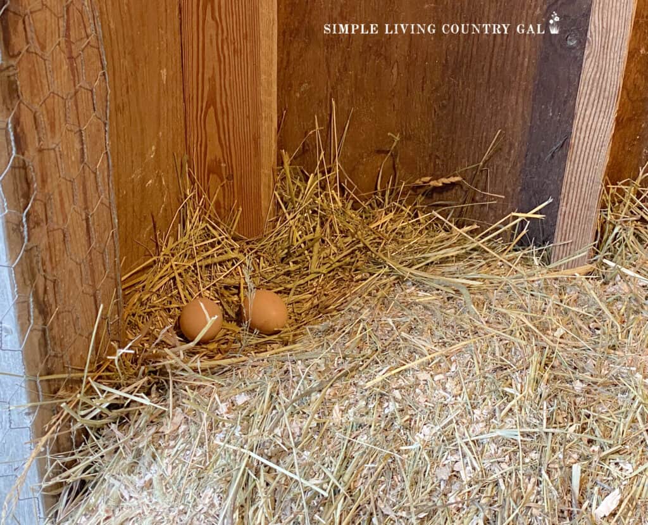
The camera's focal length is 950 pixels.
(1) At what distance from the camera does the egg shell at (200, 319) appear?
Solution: 39.9 inches
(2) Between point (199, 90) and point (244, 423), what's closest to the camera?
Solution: point (244, 423)
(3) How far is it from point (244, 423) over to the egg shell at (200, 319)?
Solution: 6.1 inches
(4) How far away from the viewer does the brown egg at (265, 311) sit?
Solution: 41.1 inches
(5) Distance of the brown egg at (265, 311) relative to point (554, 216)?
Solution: 15.5 inches
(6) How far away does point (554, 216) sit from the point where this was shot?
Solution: 46.5 inches
